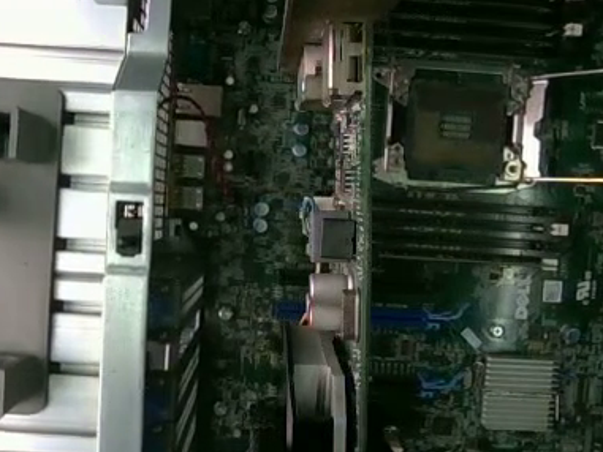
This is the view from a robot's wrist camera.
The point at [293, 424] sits 12.4 centimetres from the camera.
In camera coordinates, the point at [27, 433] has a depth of 39.2 centimetres.
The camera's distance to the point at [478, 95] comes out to 37.5 centimetres.
